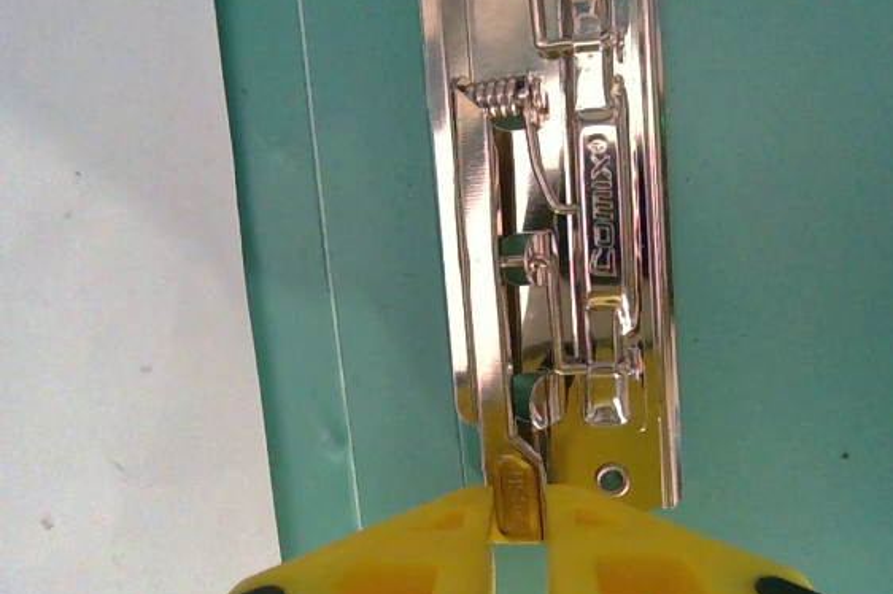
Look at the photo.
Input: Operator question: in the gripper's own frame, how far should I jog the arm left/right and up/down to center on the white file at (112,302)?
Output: Left 7.1cm, then up 2.2cm.
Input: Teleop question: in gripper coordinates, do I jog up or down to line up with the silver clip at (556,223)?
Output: Up.
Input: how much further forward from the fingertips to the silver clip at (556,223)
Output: 2.1cm.
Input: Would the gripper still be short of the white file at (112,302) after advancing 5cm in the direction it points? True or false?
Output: False.
